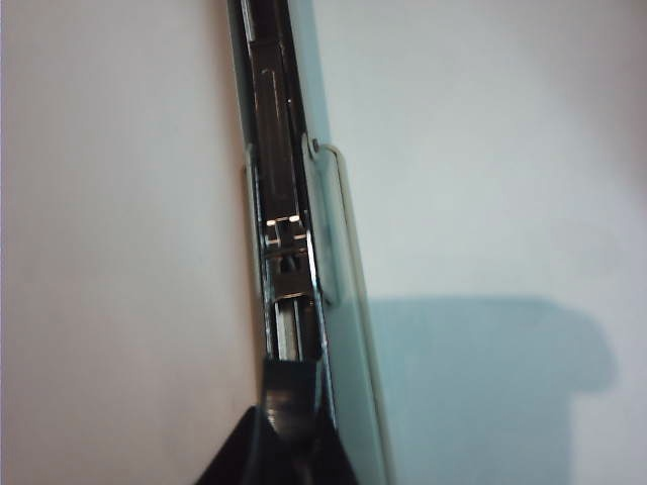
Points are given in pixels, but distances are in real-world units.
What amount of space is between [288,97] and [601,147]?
0.108 m

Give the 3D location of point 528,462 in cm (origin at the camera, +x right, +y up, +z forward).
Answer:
(5.7, -6.4, 13.3)

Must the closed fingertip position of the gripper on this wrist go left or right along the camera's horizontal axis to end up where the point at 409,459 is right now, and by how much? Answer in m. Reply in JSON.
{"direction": "right", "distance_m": 0.033}

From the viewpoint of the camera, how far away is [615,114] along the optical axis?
161mm

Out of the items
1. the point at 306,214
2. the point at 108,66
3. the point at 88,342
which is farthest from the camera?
the point at 108,66

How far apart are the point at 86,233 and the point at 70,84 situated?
0.071 m

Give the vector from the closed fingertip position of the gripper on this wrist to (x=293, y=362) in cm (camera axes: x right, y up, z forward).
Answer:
(0.1, 1.1, 0.5)

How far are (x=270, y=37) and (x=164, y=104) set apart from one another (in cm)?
6.0

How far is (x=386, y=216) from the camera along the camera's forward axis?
0.527 feet

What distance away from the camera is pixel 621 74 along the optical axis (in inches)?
6.52

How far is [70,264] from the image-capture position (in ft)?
0.564

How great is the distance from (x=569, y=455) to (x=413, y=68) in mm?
141

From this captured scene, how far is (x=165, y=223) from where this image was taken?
0.172 metres

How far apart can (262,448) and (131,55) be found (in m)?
0.180

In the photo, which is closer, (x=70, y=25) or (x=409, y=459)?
(x=409, y=459)

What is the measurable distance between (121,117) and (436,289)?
14.2 centimetres

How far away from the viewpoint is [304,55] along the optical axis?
18.6 cm

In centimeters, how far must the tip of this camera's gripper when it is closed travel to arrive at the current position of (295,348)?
3.3

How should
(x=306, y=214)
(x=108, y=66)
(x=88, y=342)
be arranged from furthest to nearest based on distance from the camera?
(x=108, y=66), (x=88, y=342), (x=306, y=214)

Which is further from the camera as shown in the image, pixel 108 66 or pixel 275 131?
pixel 108 66

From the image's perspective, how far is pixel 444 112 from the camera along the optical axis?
6.70 inches

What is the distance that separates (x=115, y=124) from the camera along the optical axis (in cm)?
18.8

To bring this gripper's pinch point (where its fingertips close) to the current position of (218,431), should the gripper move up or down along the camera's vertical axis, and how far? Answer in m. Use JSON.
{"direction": "down", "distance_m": 0.023}

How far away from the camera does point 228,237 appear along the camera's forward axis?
0.167m

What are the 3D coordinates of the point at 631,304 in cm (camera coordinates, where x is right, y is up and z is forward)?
(9.3, -2.0, 14.2)

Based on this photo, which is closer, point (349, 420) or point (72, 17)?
point (349, 420)

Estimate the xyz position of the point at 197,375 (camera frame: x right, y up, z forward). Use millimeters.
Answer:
(-44, -45, 153)
